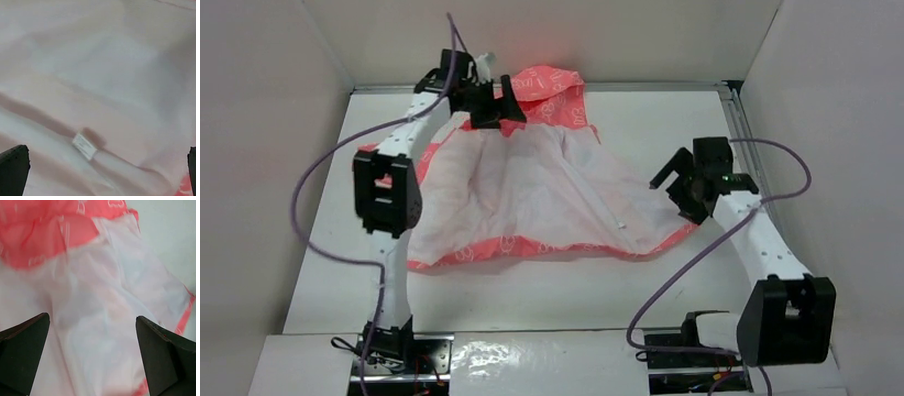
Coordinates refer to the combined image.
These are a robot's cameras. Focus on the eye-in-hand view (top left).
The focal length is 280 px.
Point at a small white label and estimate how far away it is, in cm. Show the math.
Position in the image: (83, 145)
Edges: (75, 136), (94, 155)
Size in the image = √((94 − 75)² + (155 − 136)²) = 27 px
Real size ≈ 2.8 cm
Distance from the camera = focal length × real size ÷ size in the image = 280 × 2.8 ÷ 27 = 29.0 cm
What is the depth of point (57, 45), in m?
0.26
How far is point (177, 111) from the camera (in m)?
0.24
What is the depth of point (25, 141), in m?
0.31
